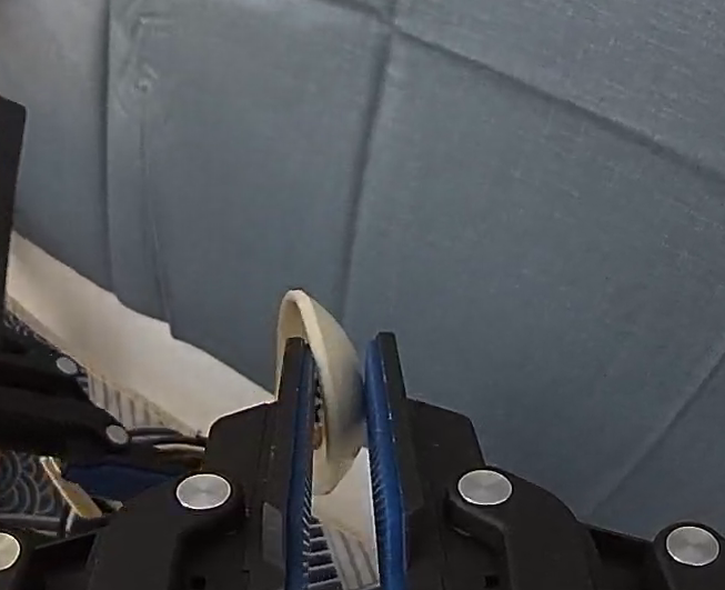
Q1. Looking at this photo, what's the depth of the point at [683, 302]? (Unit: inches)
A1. 11.8 inches

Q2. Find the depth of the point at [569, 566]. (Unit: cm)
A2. 7.0 centimeters

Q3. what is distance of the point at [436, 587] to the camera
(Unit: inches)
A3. 2.9 inches

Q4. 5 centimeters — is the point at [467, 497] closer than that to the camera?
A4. nope

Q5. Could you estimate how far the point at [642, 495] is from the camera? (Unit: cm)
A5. 38.6 centimeters

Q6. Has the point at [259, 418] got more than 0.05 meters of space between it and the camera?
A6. yep

